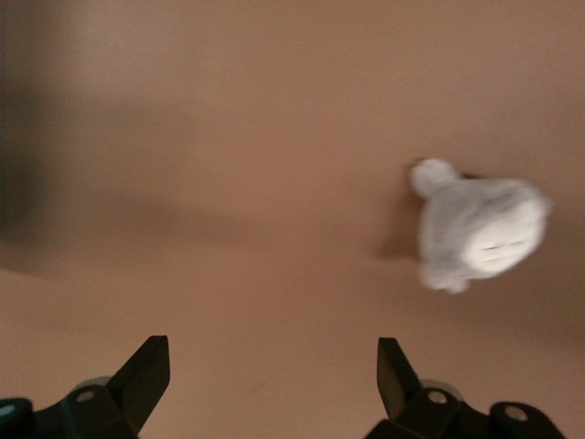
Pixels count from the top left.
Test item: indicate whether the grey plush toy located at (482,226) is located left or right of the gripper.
right
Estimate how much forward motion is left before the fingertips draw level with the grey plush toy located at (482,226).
~9.9 cm
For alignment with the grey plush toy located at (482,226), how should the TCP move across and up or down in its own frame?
right 14.7 cm / up 5.2 cm
